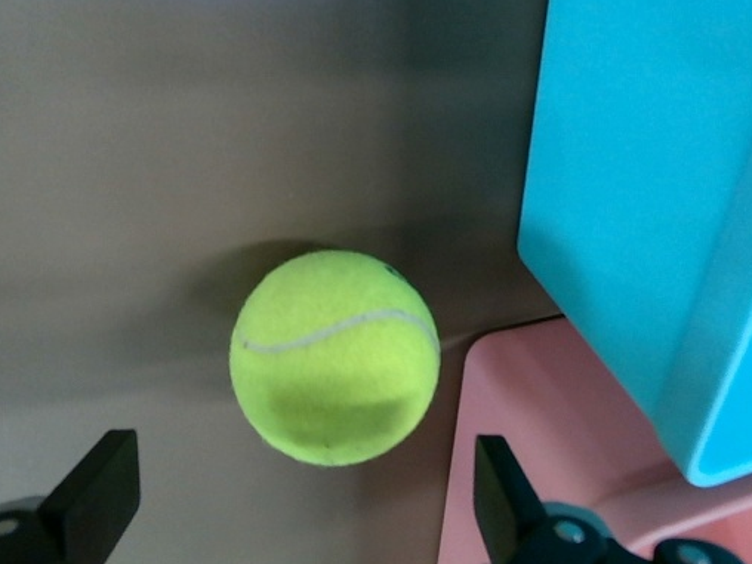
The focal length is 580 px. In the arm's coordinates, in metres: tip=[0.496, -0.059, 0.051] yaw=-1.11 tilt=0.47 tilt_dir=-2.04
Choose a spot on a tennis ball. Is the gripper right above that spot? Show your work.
Tennis ball: pixel (335, 356)
Where the gripper would land: (310, 446)
Error right in the image ≈ 0.009 m
Error up in the image ≈ 0.027 m
Image right, in the arm's axes = (cos(yaw), sin(yaw)) = (cos(-1.11), sin(-1.11)) = (0.445, -0.896)
Image up, in the arm's axes = (-sin(yaw), cos(yaw)) = (0.896, 0.445)
Move = error right × image right + error up × image up = 0.009 × (0.445, -0.896) + 0.027 × (0.896, 0.445) = (0.028, 0.004) m
New position = tip + move = (0.496, -0.059) + (0.028, 0.004) = (0.524, -0.055) m
Distance to move = √(0.028² + 0.004²) = 0.028 m
Lined up (within 0.02 m)? 0.028 ≥ 0.02, so no
